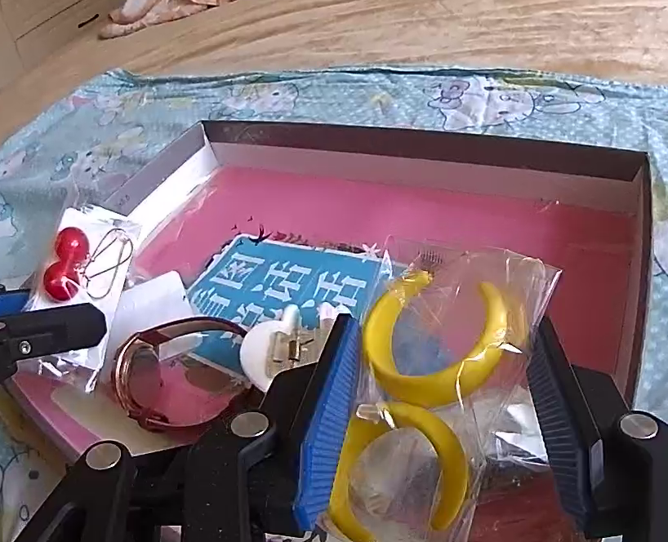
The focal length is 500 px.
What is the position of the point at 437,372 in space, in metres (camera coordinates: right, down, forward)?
(0.021, 0.022, 0.103)

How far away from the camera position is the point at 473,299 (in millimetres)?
114

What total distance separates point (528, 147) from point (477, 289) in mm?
149

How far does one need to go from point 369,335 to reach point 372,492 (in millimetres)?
38

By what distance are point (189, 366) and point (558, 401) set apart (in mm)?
186

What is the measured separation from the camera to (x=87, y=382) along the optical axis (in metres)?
0.206

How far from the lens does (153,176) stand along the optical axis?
328 mm

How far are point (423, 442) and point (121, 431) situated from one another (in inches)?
6.59

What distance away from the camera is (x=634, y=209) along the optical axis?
214 mm

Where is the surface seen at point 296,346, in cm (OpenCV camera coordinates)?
(-1.4, 2.7, 18.0)

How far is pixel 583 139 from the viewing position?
10.83 inches

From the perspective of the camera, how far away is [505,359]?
10.6cm

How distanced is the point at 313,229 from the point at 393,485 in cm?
19.0

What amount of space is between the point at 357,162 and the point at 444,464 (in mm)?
222

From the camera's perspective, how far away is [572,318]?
0.193 meters

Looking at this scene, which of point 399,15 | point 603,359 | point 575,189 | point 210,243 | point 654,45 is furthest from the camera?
point 399,15

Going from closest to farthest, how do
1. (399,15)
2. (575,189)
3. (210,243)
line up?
(575,189), (210,243), (399,15)

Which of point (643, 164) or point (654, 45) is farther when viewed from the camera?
point (654, 45)

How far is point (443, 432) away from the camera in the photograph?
0.338 ft

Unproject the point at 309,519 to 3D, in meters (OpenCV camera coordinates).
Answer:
(-0.006, 0.039, 0.072)

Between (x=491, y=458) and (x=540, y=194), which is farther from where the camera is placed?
(x=540, y=194)

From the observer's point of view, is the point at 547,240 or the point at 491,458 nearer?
the point at 491,458

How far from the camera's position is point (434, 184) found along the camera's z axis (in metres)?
0.274
